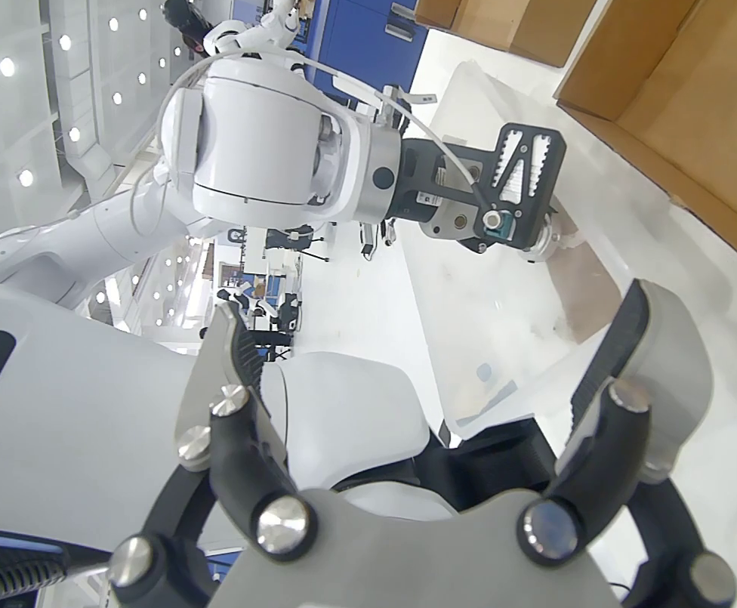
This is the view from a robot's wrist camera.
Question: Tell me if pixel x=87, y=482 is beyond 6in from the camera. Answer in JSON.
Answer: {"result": true}

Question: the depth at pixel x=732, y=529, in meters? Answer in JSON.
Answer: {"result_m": 0.183}

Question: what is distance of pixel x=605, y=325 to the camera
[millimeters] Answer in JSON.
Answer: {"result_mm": 270}

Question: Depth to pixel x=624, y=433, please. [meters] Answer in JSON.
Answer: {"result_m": 0.063}

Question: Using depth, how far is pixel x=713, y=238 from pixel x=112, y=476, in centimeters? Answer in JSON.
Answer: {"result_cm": 51.2}

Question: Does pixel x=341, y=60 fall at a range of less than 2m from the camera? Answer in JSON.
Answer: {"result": true}

